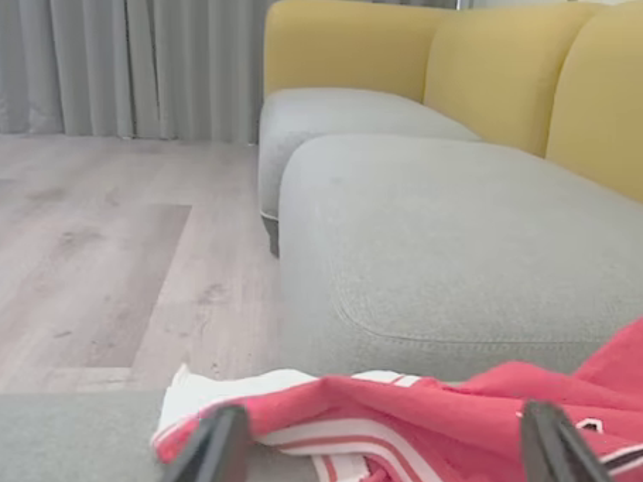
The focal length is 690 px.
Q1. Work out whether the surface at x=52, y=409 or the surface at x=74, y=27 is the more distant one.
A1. Between the surface at x=52, y=409 and the surface at x=74, y=27, the greater distance from the camera belongs to the surface at x=74, y=27.

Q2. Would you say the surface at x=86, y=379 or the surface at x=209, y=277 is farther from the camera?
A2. Between the surface at x=86, y=379 and the surface at x=209, y=277, the object deeper in the scene is the surface at x=209, y=277.

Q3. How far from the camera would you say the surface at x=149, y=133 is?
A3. The surface at x=149, y=133 appears at a camera distance of 3.6 m.

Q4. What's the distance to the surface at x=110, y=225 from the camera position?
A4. The surface at x=110, y=225 appears at a camera distance of 2.0 m.

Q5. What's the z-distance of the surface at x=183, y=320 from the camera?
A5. In this image, the depth of the surface at x=183, y=320 is roughly 1.4 m.

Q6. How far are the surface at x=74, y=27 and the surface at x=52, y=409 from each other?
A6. Measured point to point, the surface at x=74, y=27 and the surface at x=52, y=409 are 3.4 m apart.

